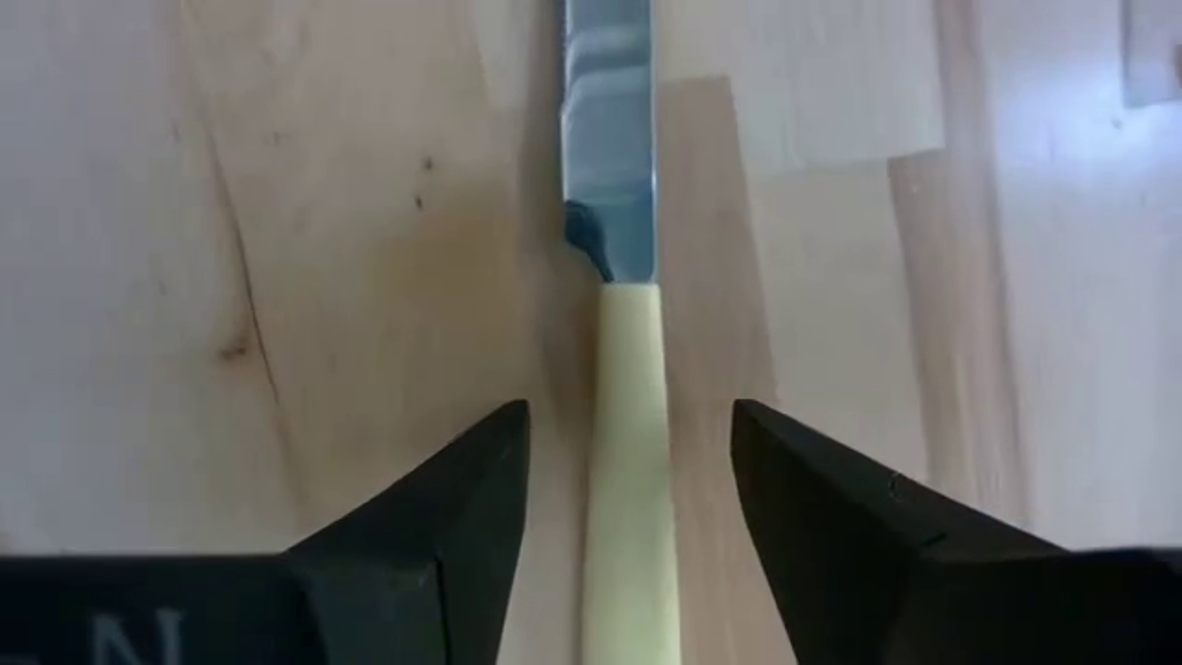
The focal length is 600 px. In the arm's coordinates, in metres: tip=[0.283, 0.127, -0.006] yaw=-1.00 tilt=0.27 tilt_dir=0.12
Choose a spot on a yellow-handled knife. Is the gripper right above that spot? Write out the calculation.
Yellow-handled knife: at (627, 372)
Spot straight below the gripper: (645, 429)
Offset right in the image ≈ -0.004 m
Offset up in the image ≈ 0.011 m
Image right, in the arm's axes = (cos(yaw), sin(yaw)) = (cos(-1.00), sin(-1.00)) = (0.540, -0.841)
Image up, in the arm's axes = (-sin(yaw), cos(yaw)) = (0.841, 0.540)
Move = offset right × image right + offset up × image up = -0.004 × (0.540, -0.841) + 0.011 × (0.841, 0.540) = (0.007, 0.009) m
Target = tip + move = (0.283, 0.127) + (0.007, 0.009) = (0.290, 0.136) m
Distance to move = √(0.007² + 0.009²) = 0.011 m
Lined up (within 0.02 m)? 0.011 < 0.02, so yes
